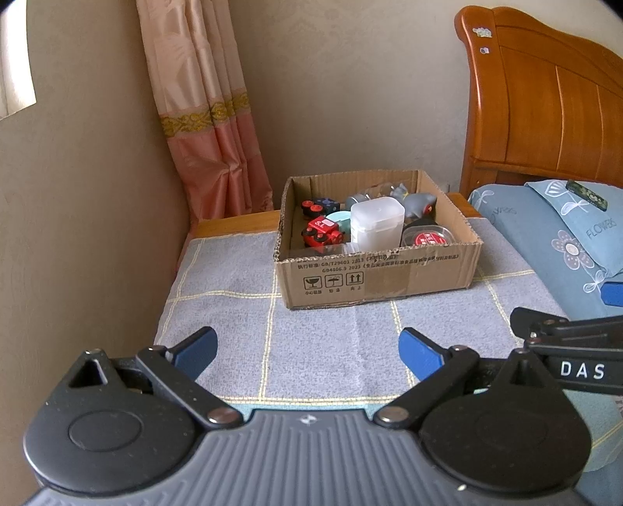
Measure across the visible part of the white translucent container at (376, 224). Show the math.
Actual span ~ 6.6 cm
Opposite edges: (350, 224), (403, 224)
Span in pixels = 403 - 350 = 53 px
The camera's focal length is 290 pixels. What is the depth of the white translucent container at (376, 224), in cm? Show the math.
Distance = focal length * actual span / span in pixels = 290 * 6.6 / 53 = 36.1 cm
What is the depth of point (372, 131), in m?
0.92
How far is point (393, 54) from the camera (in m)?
0.74
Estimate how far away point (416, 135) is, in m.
0.91
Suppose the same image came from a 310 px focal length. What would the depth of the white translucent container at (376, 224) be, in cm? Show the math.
Distance = focal length * actual span / span in pixels = 310 * 6.6 / 53 = 38.6 cm
